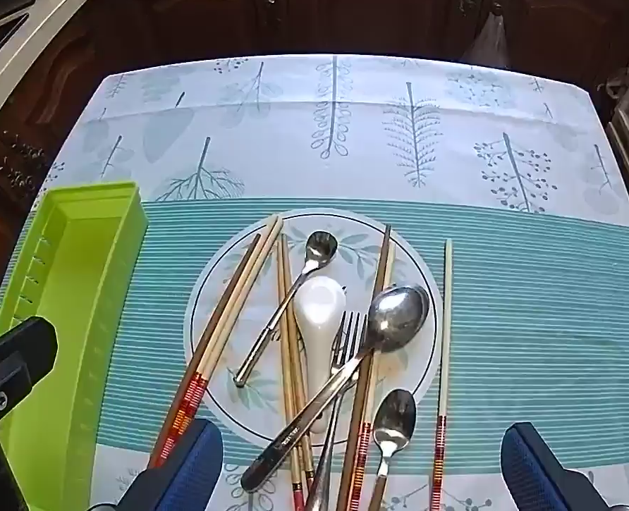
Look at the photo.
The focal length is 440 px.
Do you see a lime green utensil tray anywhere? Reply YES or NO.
YES
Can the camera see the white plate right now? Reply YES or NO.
YES
